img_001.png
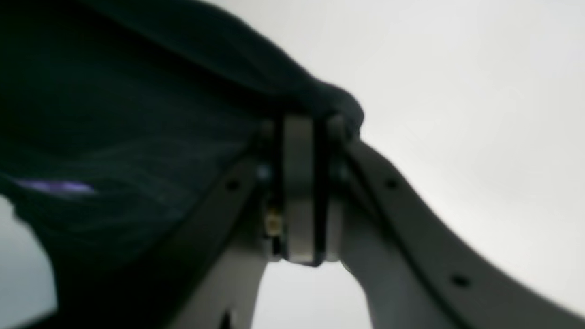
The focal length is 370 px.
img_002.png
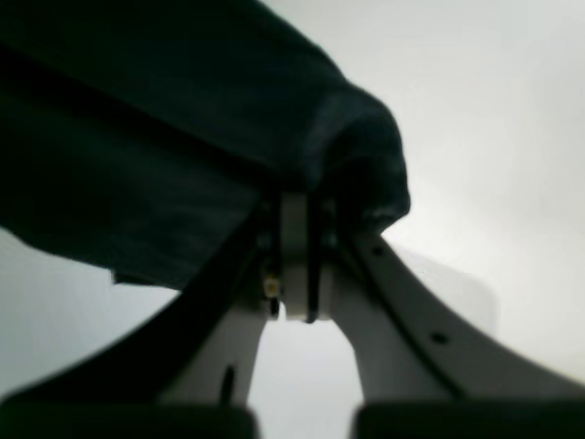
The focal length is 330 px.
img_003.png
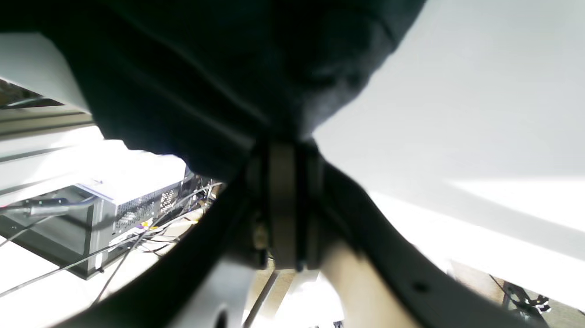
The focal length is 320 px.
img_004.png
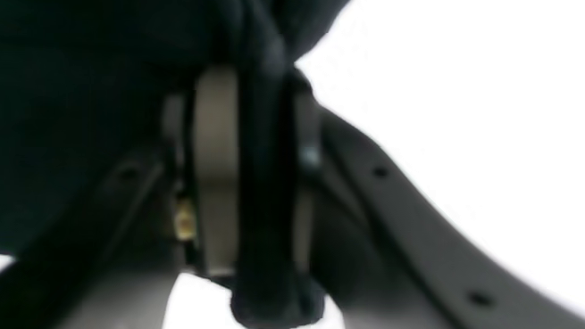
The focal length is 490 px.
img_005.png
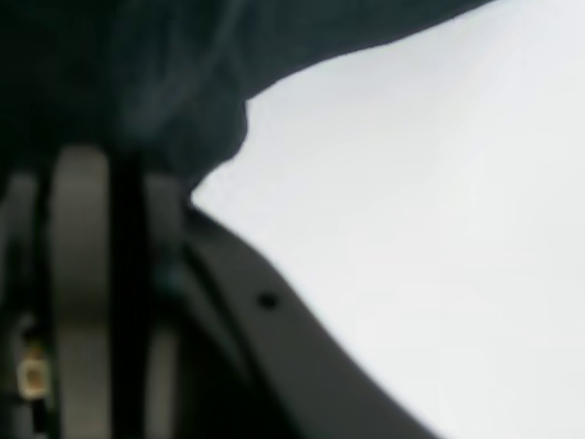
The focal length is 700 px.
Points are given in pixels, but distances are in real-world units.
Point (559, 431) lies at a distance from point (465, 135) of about 9.2cm.
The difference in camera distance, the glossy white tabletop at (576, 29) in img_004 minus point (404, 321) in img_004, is 6.7cm.
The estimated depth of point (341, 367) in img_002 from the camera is 58.7cm.
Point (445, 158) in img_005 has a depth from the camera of 23.3cm.
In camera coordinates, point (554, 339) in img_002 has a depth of 72.0cm.
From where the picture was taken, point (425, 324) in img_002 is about 5.9cm away.
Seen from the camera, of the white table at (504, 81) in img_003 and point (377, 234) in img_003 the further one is the white table at (504, 81) in img_003.
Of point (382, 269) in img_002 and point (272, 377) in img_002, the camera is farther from point (272, 377) in img_002.
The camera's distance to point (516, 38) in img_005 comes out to 24.3cm.
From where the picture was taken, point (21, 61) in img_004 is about 12.5cm away.
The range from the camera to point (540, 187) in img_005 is 24.0cm.
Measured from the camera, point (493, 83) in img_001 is 37.2cm away.
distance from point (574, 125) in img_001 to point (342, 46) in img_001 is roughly 26.9cm
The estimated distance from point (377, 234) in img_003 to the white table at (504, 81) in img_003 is 15.7cm.
